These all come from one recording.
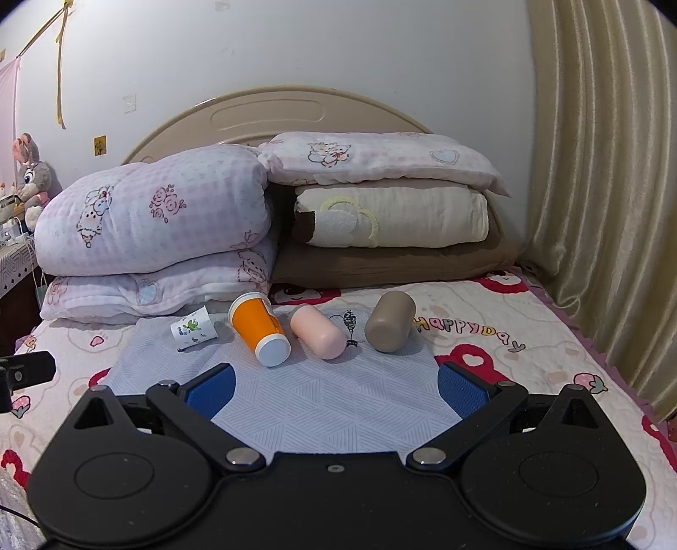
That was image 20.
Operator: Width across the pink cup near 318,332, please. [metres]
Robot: 0.059
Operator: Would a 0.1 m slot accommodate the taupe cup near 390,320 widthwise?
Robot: Yes.
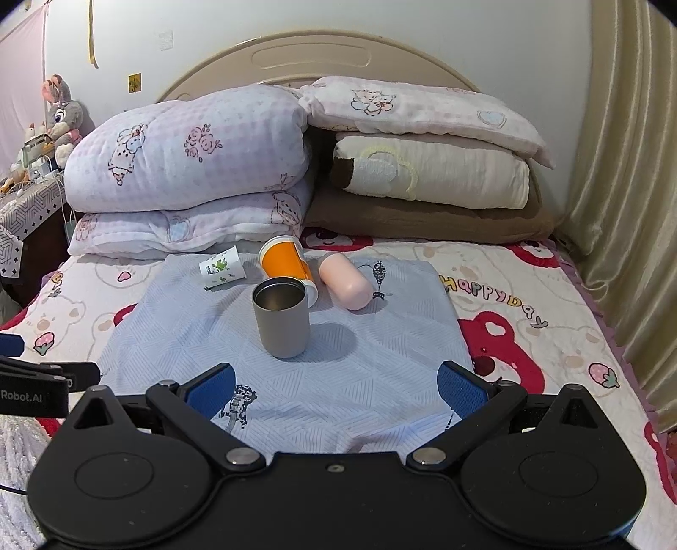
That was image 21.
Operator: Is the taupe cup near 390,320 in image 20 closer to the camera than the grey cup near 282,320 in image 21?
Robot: No.
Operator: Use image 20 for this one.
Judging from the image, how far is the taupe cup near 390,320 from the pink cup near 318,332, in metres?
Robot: 0.122
